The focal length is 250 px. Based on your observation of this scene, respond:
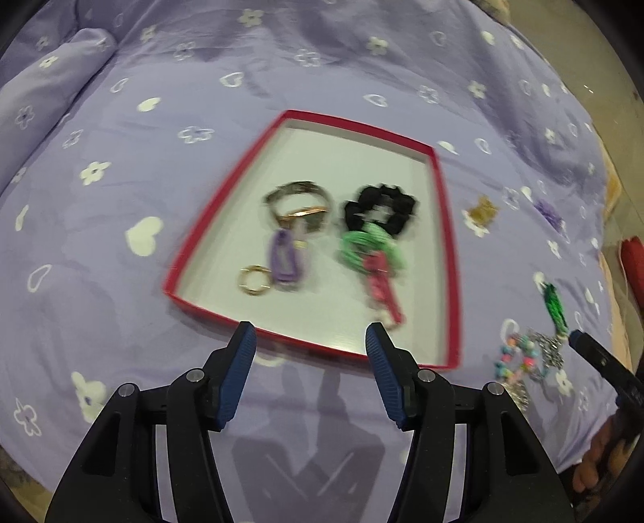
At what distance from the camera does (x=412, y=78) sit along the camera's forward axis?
0.358 meters

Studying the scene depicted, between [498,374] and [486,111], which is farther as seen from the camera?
[486,111]

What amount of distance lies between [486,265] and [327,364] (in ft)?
0.710

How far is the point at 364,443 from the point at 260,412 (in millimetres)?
69

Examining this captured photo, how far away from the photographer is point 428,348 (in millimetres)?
173

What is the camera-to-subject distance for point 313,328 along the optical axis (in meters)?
0.175

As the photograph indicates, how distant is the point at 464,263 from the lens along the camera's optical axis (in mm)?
229

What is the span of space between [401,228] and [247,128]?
0.224 m

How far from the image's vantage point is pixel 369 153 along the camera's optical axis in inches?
11.68

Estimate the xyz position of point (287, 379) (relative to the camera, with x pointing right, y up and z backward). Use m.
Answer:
(-0.015, -0.076, -0.152)

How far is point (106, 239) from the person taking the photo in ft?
0.572

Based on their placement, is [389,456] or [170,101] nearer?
[389,456]

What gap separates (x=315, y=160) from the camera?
0.274 metres

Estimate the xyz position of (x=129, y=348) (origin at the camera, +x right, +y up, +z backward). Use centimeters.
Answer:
(-13.1, -6.0, -13.8)

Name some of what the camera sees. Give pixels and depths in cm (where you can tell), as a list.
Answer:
- purple hair tie (284, 258)
- gold ring (254, 281)
- green hair tie (368, 248)
- black scrunchie (380, 209): 22.7 cm
- pillow ridge (48, 89)
- pink clip (382, 294): 18.3 cm

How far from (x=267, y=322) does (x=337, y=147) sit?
23.8 cm

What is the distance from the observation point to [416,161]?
30.6cm

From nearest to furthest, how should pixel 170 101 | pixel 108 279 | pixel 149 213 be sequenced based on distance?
pixel 108 279 < pixel 149 213 < pixel 170 101
